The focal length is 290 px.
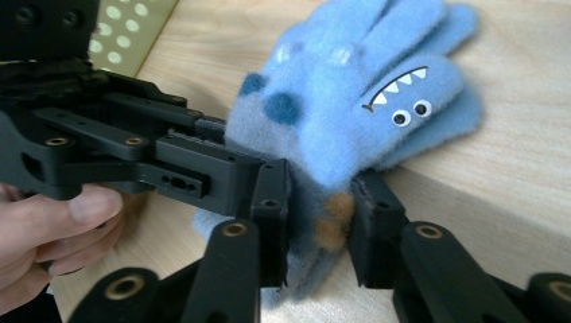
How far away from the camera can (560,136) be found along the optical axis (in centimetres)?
8.4

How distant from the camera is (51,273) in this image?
15.5cm

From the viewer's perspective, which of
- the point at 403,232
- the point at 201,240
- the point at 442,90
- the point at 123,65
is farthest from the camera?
the point at 123,65

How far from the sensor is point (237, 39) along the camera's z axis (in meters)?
0.190

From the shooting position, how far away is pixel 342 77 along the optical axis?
0.112 meters

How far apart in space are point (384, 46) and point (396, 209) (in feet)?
0.230

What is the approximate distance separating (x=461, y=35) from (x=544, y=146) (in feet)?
0.155

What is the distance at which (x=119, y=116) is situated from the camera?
0.141 metres

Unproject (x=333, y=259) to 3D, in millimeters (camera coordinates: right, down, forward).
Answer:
(18, 36, 108)

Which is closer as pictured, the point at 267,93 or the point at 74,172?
the point at 74,172

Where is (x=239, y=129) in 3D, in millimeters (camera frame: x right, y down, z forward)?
(-19, -13, 120)

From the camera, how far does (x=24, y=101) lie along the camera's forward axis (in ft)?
0.365

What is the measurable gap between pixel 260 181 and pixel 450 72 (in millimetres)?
73

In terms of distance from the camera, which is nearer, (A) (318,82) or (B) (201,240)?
(A) (318,82)

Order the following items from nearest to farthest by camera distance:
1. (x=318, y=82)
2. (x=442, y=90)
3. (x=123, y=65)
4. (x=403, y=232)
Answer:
(x=403, y=232) → (x=442, y=90) → (x=318, y=82) → (x=123, y=65)

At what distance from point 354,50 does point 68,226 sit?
0.443 ft

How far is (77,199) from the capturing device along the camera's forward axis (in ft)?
0.381

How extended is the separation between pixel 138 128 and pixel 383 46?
11.8 centimetres

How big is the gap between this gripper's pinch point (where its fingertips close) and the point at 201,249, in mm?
74

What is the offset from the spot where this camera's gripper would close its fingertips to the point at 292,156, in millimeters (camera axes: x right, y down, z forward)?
(-6, -8, 2)

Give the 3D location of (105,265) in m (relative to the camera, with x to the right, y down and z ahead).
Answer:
(-0.122, 0.071, 0.197)

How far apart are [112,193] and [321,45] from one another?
108 mm

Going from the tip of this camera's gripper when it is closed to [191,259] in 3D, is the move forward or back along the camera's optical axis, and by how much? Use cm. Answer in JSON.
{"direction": "forward", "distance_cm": 4.0}

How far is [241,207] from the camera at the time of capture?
0.103 meters

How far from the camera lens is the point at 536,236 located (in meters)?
0.081

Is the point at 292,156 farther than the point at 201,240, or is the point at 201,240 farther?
the point at 201,240

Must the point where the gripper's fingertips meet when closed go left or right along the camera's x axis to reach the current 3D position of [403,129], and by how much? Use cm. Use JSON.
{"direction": "right", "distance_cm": 3.1}
